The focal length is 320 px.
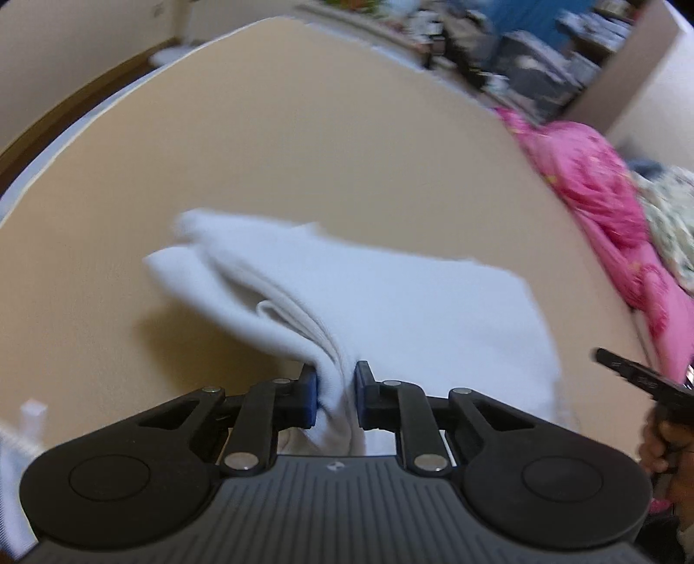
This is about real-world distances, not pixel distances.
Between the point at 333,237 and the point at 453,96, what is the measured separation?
3.590ft

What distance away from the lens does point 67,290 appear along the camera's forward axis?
0.209 metres

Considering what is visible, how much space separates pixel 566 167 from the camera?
902 millimetres

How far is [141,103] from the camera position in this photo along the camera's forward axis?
0.372 meters

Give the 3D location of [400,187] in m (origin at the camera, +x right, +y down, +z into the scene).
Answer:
(0.097, -0.160, 0.479)

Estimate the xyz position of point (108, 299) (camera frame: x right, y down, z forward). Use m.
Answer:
(-0.198, 0.008, 0.224)

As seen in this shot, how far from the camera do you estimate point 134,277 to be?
24.4 centimetres

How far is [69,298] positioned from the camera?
0.679 feet

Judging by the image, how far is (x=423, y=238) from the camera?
1.411 feet

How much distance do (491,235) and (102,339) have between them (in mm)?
579

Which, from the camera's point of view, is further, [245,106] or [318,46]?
[318,46]

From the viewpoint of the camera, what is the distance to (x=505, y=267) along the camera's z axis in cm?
48.3

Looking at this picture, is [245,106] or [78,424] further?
[245,106]

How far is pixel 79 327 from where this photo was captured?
201 mm

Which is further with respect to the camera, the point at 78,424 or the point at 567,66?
the point at 567,66

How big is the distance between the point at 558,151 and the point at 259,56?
1.081 m

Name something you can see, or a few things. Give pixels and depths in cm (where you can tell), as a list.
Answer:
- bed (347, 152): 47.8 cm
- white garment (390, 312)

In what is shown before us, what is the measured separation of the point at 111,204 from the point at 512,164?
1.039 metres
